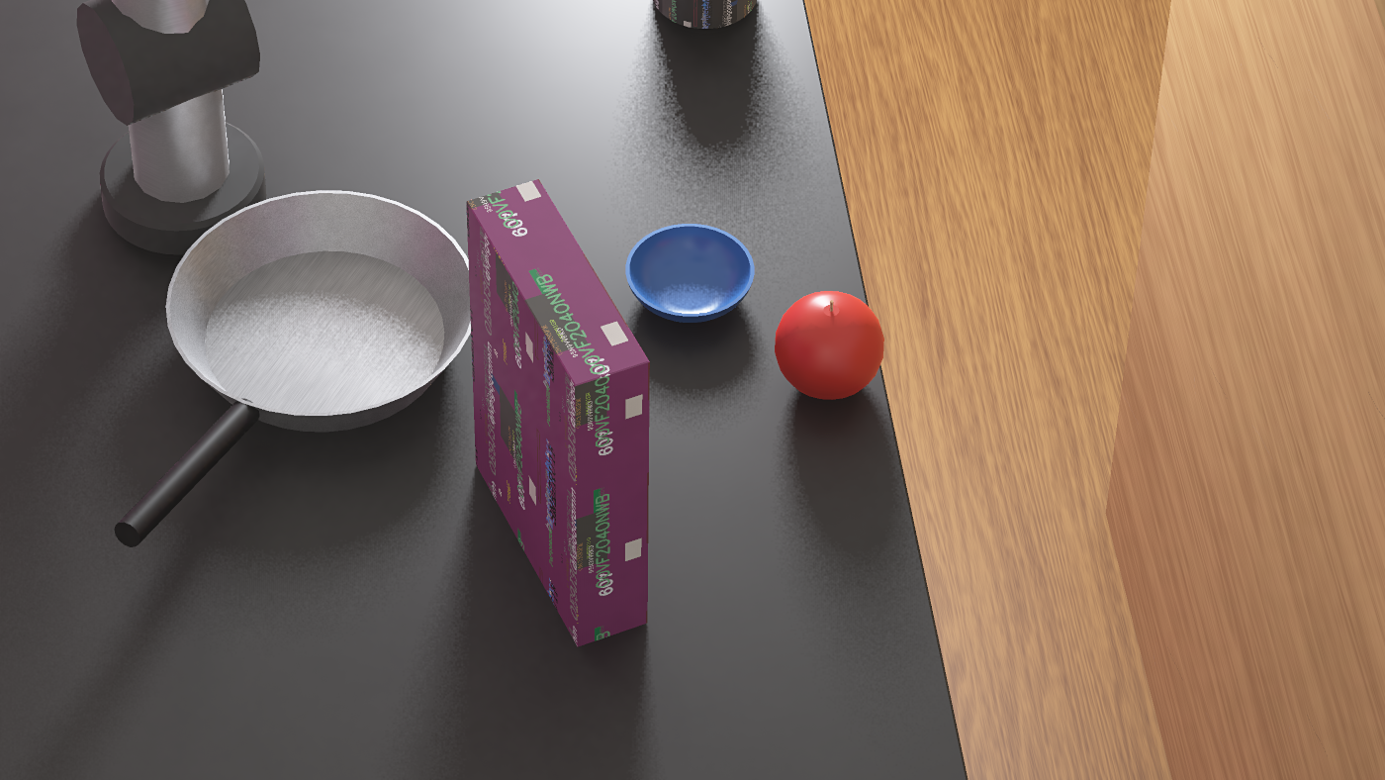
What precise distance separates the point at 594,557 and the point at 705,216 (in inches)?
17.97

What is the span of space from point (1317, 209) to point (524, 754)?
788 mm

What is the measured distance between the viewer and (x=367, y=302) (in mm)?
3392

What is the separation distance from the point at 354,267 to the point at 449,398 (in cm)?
15.7

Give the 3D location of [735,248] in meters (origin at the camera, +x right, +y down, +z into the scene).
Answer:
(0.034, -0.111, 3.411)

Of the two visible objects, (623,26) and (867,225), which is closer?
(623,26)

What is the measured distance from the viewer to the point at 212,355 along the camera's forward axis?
3.351 m

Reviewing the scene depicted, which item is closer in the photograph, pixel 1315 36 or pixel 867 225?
pixel 1315 36

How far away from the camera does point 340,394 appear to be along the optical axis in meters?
3.326

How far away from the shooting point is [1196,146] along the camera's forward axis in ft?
12.517

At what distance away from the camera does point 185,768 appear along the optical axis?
10.127 feet

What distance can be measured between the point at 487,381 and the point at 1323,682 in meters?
0.779

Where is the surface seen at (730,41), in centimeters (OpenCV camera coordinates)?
(3.2, -29.0, 360.5)

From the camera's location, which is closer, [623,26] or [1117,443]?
[623,26]

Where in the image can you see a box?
[560, 411]

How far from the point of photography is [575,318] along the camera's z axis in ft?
9.838

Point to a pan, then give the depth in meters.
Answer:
[310,323], 3.376 meters

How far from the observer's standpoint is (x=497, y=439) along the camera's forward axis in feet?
10.500

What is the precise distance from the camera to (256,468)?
3279 millimetres
